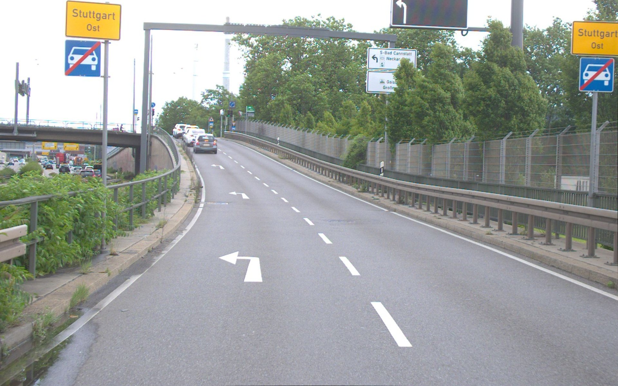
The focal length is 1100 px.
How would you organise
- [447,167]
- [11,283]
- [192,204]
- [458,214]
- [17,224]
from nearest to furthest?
[11,283]
[17,224]
[458,214]
[192,204]
[447,167]

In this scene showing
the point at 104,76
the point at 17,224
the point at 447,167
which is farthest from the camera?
the point at 447,167

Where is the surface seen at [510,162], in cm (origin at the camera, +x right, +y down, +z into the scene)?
(519, -67, 2818)

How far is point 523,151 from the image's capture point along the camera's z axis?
88.1 ft

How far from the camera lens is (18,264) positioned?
11.2 m

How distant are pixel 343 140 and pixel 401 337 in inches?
2139

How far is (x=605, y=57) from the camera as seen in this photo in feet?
63.3

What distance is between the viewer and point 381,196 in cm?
4195

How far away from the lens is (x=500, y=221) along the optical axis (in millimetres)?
28339

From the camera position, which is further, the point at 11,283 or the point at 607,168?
the point at 607,168

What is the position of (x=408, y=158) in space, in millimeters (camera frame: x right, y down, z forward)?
(4124, -1252, 44885)

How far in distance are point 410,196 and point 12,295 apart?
30083mm

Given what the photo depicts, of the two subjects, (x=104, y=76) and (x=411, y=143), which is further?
(x=411, y=143)

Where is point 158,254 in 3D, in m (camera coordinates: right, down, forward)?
(-2.53, 1.11, 18.81)

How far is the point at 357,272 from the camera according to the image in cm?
1619

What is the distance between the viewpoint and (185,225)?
25823mm

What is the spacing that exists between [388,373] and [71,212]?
7.15m

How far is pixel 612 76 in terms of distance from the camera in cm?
1932

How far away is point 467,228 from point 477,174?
6804 millimetres

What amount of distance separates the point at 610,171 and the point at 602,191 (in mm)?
407

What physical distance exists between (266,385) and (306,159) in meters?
66.8

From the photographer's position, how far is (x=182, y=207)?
107 ft

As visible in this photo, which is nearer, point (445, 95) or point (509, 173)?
point (509, 173)
